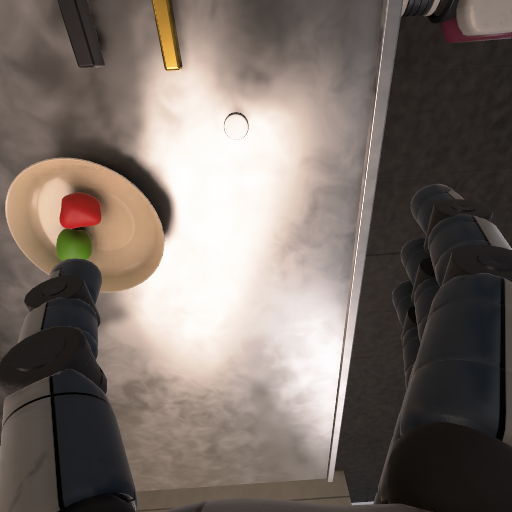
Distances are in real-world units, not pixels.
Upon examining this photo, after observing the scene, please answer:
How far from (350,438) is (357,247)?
8.489 feet

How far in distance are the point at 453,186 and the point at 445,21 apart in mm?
877

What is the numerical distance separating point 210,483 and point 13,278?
0.880m

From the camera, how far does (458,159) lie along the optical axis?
1.327 m

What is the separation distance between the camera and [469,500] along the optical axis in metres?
0.033

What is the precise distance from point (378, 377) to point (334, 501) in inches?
54.34

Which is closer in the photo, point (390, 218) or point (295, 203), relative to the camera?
point (295, 203)

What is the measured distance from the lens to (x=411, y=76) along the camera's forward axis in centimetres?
115.4

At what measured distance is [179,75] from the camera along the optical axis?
1.283ft

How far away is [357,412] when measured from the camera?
2331mm

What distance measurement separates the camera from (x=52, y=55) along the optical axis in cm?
37.5

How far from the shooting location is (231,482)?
3.276 ft

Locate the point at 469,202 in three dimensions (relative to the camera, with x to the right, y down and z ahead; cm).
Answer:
(7.0, -1.8, 10.0)

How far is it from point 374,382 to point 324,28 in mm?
2243

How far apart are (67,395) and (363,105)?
46.0 cm

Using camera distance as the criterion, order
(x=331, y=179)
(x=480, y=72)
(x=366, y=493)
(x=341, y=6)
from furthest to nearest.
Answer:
1. (x=366, y=493)
2. (x=480, y=72)
3. (x=331, y=179)
4. (x=341, y=6)

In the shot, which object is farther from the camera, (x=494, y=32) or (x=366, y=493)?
(x=366, y=493)

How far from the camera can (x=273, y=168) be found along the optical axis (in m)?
0.458

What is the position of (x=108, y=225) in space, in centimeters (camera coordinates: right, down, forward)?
(-23.6, -4.9, 49.1)

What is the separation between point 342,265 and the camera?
556 millimetres

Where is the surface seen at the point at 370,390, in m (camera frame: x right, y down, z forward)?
(0.818, 0.961, 2.188)

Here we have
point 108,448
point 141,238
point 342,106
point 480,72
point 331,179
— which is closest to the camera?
point 108,448
